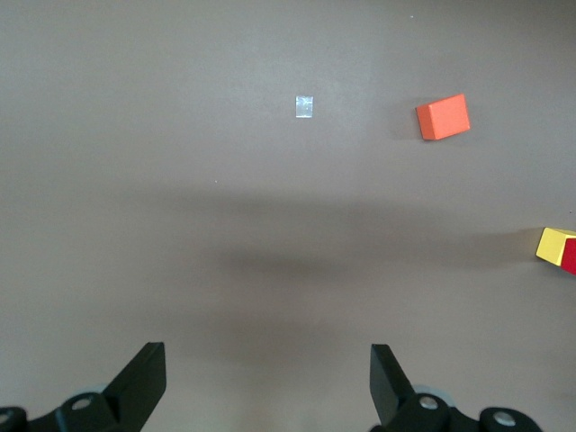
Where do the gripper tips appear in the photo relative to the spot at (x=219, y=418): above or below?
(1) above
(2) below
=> 1
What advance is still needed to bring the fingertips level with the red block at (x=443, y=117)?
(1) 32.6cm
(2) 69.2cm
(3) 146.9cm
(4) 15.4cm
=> 1
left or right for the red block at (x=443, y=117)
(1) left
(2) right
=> 2
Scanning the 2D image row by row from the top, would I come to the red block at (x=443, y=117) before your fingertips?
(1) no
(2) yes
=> 2
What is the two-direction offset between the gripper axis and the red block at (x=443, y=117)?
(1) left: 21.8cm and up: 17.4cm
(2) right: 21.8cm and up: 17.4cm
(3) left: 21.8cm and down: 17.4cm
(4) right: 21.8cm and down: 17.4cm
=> 2
